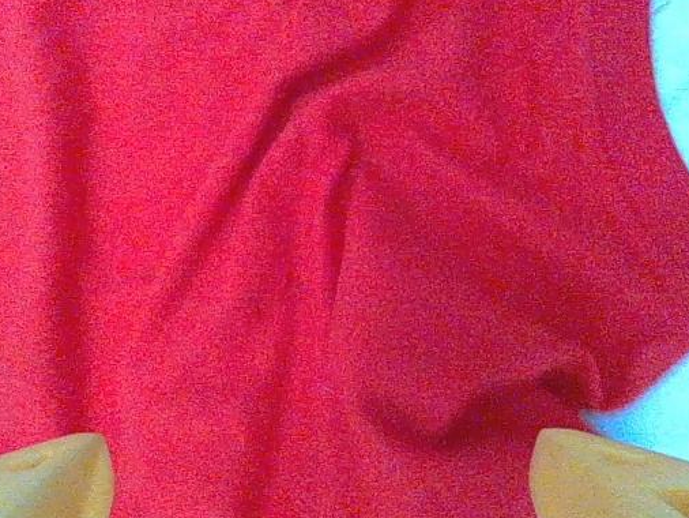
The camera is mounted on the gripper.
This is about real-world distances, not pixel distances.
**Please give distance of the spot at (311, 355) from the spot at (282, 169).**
73 millimetres

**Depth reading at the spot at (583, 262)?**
182 millimetres

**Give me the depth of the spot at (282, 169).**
209 millimetres

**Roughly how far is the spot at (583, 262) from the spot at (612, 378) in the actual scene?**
39 millimetres

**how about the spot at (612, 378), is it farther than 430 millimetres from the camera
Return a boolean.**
false

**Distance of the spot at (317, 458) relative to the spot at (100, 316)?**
121 millimetres

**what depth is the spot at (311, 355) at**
209 millimetres

